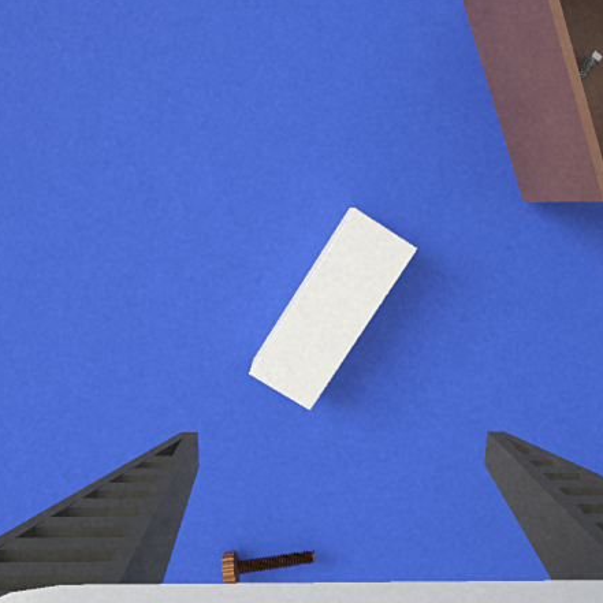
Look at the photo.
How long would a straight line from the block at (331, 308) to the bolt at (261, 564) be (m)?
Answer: 0.160 meters.
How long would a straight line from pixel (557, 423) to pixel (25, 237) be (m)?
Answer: 0.314 meters.
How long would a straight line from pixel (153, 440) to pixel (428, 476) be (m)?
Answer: 0.162 meters.
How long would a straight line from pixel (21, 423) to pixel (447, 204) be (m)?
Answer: 0.269 meters.
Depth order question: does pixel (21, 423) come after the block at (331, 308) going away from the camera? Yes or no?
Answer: Yes.
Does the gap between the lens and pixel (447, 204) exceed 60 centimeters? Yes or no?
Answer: No.
